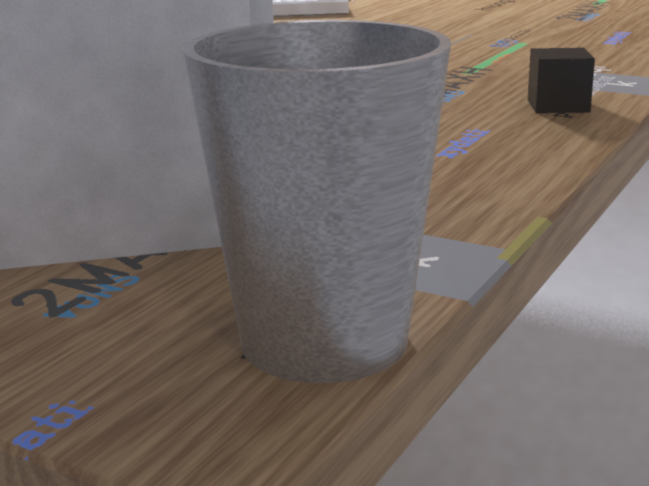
Q: How far is the cup at (320,184) from the block at (560,80), in mm?
A: roughly 342 mm
Q: Along the viewing direction, how far away is the cup at (320,184), in mm?
A: roughly 262 mm
Q: Work out how far the block at (560,80) is from the camera's viewpoint. In mm, please.
A: roughly 566 mm
Q: Range to the spot at (93,195), in mm?
A: roughly 377 mm
Q: Depth check: which is nearer the camera, the spot at (56,241) or the spot at (264,381)?
A: the spot at (264,381)
Q: So how far away from us is the spot at (400,309) in this picture, in mm?
A: roughly 295 mm
Q: At what distance from the camera does the spot at (387,483) appear, in mm?
A: roughly 1660 mm
